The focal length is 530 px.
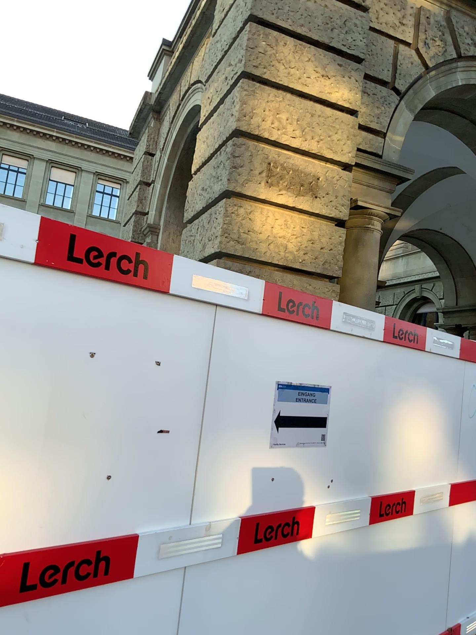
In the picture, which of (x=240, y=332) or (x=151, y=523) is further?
(x=240, y=332)

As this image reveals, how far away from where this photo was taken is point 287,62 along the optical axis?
454 cm

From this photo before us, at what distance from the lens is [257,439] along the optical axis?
2303 mm

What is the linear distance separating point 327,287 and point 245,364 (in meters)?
2.53

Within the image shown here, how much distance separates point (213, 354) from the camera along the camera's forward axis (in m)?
2.11

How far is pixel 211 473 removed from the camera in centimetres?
212

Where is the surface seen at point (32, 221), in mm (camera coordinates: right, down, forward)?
(-623, -273, 1603)

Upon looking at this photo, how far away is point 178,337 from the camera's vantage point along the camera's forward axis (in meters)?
1.99

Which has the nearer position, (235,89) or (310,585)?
(310,585)

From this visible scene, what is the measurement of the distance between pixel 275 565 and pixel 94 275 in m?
1.56

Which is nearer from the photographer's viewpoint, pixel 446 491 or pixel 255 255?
pixel 446 491

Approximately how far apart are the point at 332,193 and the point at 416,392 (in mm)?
2086

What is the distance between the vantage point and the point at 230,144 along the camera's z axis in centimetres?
437

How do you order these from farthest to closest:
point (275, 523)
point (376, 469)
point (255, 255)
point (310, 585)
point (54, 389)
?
point (255, 255)
point (376, 469)
point (310, 585)
point (275, 523)
point (54, 389)

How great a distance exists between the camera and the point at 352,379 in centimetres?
279

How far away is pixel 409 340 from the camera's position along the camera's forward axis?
320 centimetres

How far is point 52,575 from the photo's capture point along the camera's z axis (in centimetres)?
163

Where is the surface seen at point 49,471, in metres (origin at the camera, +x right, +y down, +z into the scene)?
(-0.58, 0.50, 1.64)

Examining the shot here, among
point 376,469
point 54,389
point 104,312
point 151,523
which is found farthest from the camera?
point 376,469

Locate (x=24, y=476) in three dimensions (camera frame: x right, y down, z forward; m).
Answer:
(-0.64, 0.50, 1.58)

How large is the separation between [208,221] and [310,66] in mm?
1644

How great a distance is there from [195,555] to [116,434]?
63 cm

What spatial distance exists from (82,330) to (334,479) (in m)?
1.61
